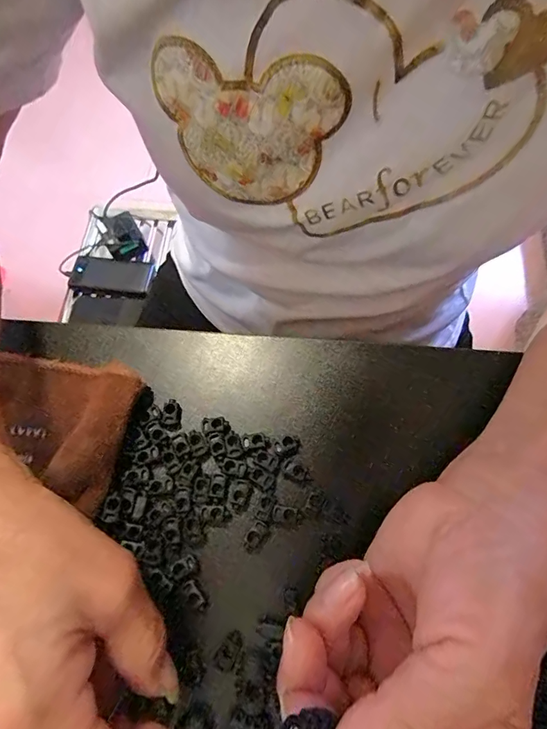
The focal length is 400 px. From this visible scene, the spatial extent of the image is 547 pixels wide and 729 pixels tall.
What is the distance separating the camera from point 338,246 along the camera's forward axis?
0.850 ft

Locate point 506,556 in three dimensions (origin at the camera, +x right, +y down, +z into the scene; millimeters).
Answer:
(79, 65, 136)

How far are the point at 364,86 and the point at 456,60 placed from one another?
0.127 ft

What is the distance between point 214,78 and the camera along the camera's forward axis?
0.627 feet

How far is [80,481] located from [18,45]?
228 millimetres

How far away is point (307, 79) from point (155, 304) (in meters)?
0.388

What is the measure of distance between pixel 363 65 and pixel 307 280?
0.491 feet

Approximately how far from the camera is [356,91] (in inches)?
7.43

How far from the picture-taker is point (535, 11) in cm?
15.7

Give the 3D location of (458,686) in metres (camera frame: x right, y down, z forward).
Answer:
(0.053, 0.093, 0.116)

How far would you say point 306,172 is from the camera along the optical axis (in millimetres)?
226

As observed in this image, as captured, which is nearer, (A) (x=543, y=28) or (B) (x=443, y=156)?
(A) (x=543, y=28)

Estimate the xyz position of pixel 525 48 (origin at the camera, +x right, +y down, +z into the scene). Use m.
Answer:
(0.103, -0.129, 0.164)

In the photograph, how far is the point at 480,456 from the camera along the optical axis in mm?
178

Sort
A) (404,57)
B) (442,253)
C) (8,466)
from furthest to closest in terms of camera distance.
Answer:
1. (442,253)
2. (404,57)
3. (8,466)

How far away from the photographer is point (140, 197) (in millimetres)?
857

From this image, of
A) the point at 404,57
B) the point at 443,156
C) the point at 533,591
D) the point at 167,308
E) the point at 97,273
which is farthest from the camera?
the point at 97,273

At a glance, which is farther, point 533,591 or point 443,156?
point 443,156

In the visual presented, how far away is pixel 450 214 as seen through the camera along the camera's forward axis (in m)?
0.222

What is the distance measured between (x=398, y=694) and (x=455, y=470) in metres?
0.090

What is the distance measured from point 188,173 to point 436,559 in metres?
0.257

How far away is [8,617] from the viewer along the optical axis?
0.127 meters
